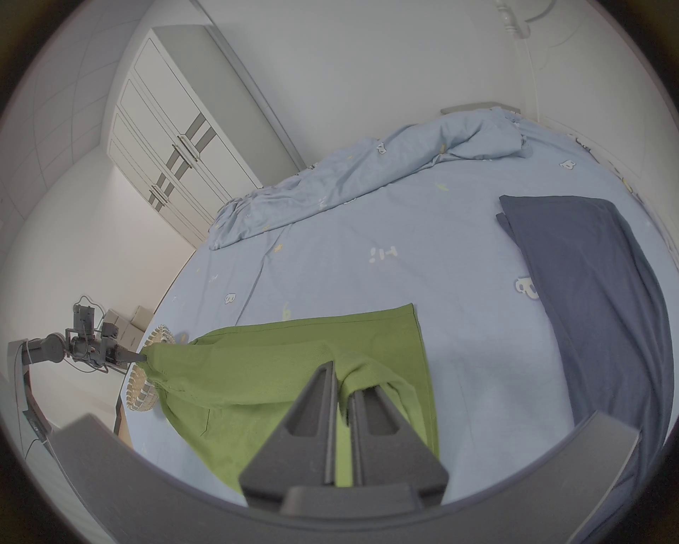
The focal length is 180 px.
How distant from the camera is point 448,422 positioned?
12.9 cm

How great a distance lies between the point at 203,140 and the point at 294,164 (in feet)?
2.537

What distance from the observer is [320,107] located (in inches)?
41.41

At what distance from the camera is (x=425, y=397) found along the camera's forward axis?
0.153 m

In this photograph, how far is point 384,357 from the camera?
0.649 feet

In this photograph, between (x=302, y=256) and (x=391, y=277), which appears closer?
(x=391, y=277)

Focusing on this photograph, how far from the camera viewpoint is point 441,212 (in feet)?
1.011

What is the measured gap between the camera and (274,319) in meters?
0.321

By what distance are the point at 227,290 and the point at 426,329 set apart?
0.509 meters

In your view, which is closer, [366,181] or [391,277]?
[391,277]

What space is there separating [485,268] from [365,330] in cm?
18.6

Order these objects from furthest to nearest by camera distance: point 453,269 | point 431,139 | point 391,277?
point 431,139, point 391,277, point 453,269

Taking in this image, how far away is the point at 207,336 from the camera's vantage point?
358 mm

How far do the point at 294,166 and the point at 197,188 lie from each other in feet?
2.780

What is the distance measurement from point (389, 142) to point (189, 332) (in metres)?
0.843

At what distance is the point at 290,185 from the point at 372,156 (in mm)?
377

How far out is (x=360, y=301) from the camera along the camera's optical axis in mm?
268

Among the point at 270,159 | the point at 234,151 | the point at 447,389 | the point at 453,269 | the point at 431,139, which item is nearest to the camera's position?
the point at 447,389

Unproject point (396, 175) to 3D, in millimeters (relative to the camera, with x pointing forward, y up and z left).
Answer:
(446, 261, -155)

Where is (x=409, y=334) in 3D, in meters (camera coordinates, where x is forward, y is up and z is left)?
(0.205, -0.074, -0.085)

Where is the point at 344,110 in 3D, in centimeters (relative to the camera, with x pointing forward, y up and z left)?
(105.0, 116.2, -4.3)

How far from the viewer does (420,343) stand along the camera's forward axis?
0.192 metres
